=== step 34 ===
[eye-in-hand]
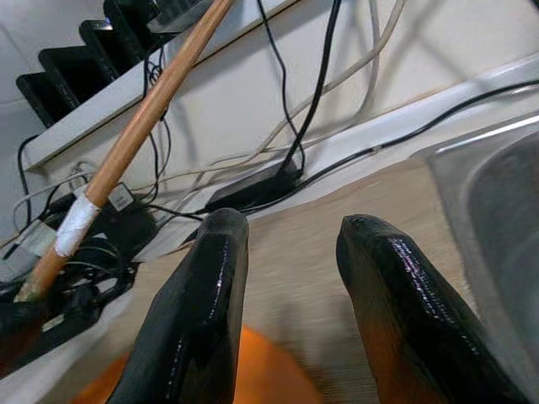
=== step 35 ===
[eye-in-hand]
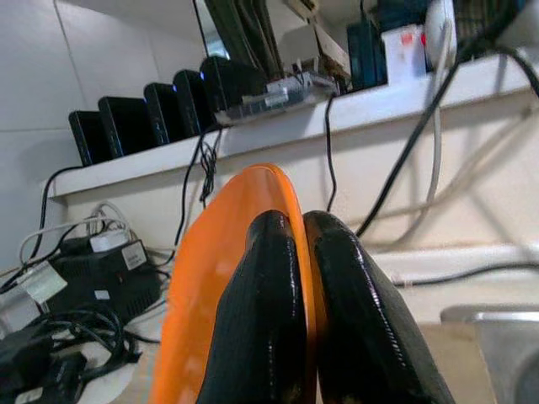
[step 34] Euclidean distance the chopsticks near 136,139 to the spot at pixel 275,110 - 331mm
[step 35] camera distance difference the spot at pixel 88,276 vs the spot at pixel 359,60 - 66mm
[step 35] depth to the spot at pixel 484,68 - 327mm
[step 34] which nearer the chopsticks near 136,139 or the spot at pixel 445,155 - the chopsticks near 136,139
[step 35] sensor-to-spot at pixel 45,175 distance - 669mm
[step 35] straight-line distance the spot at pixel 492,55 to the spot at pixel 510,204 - 167mm
